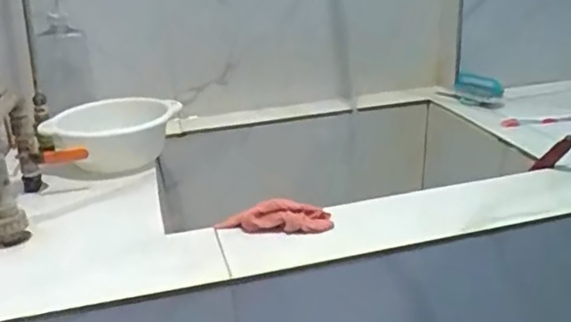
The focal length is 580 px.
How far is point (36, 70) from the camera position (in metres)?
1.009

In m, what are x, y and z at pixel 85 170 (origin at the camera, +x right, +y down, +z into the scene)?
(-0.322, 0.015, 0.934)

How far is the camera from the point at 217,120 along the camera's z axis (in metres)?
1.186

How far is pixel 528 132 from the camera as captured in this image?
3.847 ft

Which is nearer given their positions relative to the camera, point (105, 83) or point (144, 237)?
point (144, 237)

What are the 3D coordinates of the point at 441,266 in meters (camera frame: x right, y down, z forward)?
(0.199, 0.134, 0.737)

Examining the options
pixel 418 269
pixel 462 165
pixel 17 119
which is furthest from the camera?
pixel 462 165

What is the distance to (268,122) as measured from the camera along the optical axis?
117.9cm

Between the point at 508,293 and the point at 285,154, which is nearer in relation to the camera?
the point at 508,293

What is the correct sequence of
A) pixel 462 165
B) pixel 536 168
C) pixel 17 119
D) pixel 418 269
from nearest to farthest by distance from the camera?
1. pixel 418 269
2. pixel 17 119
3. pixel 536 168
4. pixel 462 165

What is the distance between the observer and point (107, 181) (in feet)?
3.037

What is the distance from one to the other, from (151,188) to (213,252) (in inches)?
8.63

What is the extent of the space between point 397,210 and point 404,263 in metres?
0.118

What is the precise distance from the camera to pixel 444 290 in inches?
29.69

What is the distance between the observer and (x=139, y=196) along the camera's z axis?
86.2 cm

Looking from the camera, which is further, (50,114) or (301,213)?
(50,114)

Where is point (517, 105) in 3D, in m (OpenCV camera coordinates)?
(0.582, -0.140, 1.453)

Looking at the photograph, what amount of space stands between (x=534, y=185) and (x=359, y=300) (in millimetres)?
345

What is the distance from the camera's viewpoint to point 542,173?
92.9cm

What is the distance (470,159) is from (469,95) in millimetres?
146

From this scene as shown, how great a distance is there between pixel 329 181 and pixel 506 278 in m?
0.415

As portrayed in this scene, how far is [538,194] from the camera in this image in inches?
32.44

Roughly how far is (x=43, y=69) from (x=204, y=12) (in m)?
0.332
